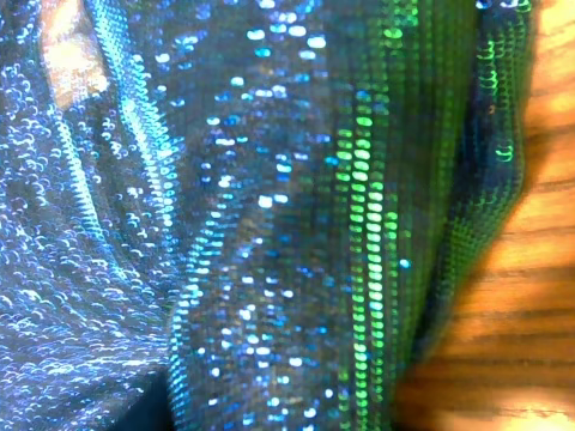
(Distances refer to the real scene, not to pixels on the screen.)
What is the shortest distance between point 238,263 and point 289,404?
0.025 meters

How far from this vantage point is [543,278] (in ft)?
0.260

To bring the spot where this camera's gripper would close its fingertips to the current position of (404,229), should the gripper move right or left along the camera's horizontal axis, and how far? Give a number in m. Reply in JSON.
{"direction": "right", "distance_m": 0.028}

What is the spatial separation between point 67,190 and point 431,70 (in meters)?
0.128

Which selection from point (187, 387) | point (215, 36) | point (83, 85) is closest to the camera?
point (187, 387)

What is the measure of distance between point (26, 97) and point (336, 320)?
14.9 cm

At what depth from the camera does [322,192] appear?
71 millimetres

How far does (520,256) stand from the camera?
79 millimetres

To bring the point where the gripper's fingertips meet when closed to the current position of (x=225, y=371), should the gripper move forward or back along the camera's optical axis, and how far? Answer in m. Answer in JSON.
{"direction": "back", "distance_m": 0.029}

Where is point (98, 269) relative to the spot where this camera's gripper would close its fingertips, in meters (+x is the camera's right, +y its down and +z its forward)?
(-0.061, -0.015, 0.041)

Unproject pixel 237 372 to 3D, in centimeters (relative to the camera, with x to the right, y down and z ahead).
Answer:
(-0.9, 2.7, 6.6)

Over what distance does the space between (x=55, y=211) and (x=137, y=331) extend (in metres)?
0.055

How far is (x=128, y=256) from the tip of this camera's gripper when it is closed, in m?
0.062

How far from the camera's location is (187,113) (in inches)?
3.53

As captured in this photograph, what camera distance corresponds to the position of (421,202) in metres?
0.074

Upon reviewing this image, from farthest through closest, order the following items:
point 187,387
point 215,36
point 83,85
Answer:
point 83,85
point 215,36
point 187,387

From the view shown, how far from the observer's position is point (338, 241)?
0.070m

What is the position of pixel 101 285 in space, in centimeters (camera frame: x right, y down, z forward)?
(-6.7, 2.5, 13.5)

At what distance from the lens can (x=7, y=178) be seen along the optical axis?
15.3 centimetres

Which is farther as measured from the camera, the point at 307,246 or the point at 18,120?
the point at 18,120

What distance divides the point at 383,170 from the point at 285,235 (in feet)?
0.069

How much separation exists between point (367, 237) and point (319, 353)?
0.072 ft

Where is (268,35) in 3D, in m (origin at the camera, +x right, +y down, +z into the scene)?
(-0.004, -0.036, 0.078)

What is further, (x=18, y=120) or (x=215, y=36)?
(x=18, y=120)

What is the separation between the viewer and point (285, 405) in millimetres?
64

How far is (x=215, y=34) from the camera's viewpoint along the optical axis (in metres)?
0.088

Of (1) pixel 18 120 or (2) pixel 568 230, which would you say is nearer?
(2) pixel 568 230
